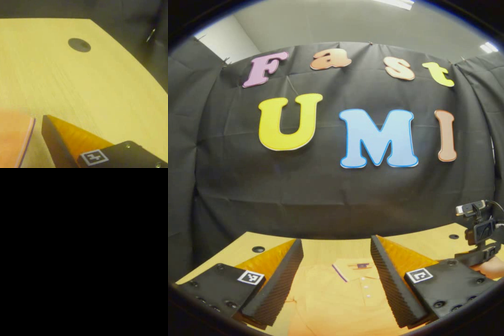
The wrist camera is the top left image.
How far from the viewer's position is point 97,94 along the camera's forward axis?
26.1cm

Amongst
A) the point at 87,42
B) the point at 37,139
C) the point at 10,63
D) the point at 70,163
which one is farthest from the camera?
the point at 87,42

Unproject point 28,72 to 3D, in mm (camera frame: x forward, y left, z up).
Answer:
(236, 87, 21)

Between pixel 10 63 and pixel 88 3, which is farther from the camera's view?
pixel 88 3

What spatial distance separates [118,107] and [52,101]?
11.1cm

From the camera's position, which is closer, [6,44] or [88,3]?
[6,44]

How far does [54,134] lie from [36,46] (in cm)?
22.1

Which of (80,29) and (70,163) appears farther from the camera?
(80,29)

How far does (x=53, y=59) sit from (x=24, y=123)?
0.146 m

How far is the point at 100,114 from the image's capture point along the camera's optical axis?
23.7 centimetres

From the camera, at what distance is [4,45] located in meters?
0.256

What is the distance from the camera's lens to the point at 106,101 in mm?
257

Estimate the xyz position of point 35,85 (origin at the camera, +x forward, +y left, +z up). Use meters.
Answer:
(0.224, 0.071, -0.003)

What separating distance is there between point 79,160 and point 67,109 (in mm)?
132

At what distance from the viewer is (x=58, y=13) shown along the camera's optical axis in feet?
1.394

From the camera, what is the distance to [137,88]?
312mm

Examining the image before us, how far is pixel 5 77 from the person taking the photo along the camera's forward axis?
21.1 cm

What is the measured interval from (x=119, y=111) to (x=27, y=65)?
17.5 cm

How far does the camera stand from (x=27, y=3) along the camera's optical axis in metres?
0.346

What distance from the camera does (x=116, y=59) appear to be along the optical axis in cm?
35.7

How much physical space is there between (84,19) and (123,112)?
1.168 ft

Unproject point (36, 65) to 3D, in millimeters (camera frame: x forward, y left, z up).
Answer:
(252, 79, 35)

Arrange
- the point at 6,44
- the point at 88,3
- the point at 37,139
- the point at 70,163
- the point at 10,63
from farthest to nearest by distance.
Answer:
1. the point at 88,3
2. the point at 6,44
3. the point at 10,63
4. the point at 37,139
5. the point at 70,163
